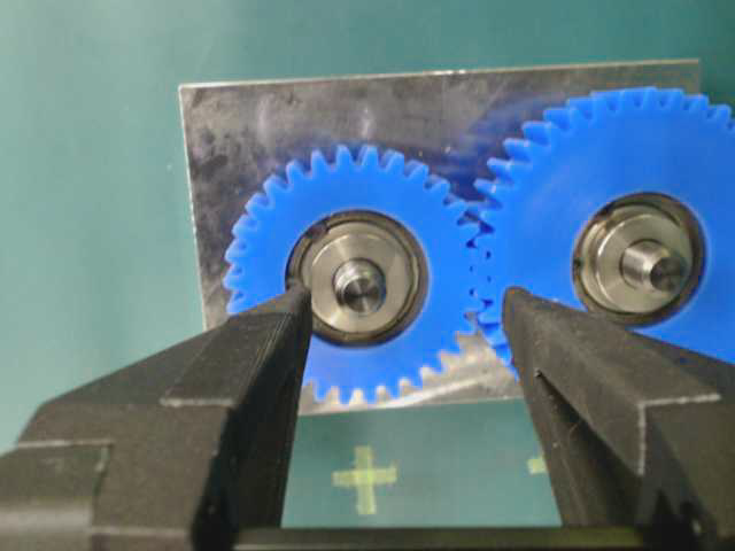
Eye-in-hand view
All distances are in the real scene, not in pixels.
spatial distance the spot at pixel 430,491 to the spot at pixel 169,323: 0.110 metres
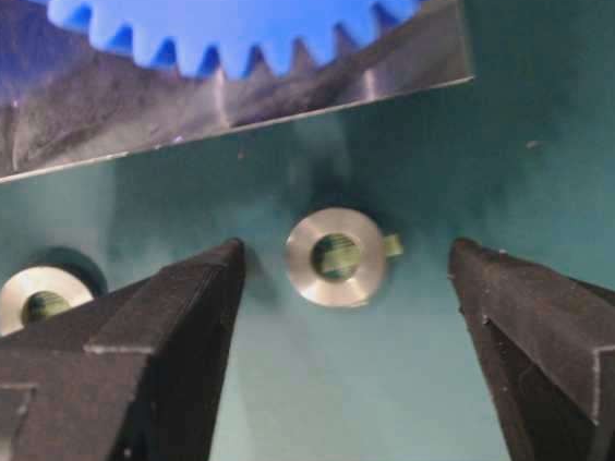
spatial distance the spot at pixel 263,82 to the spot at pixel 446,291: 0.070 metres
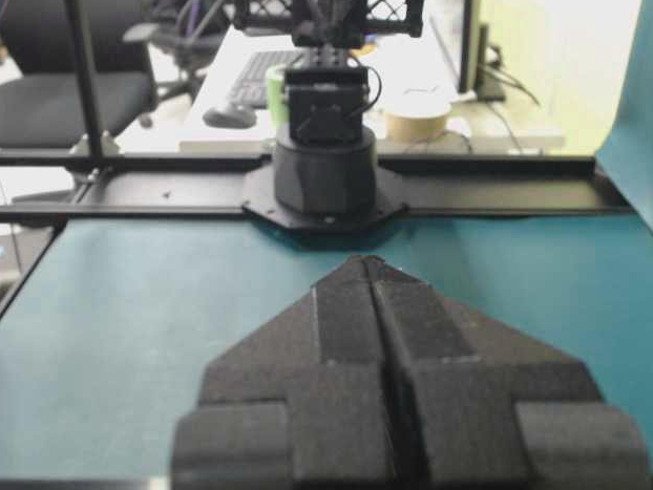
spatial distance the spot at pixel 266,273 to the spot at pixel 178,87: 2.402 metres
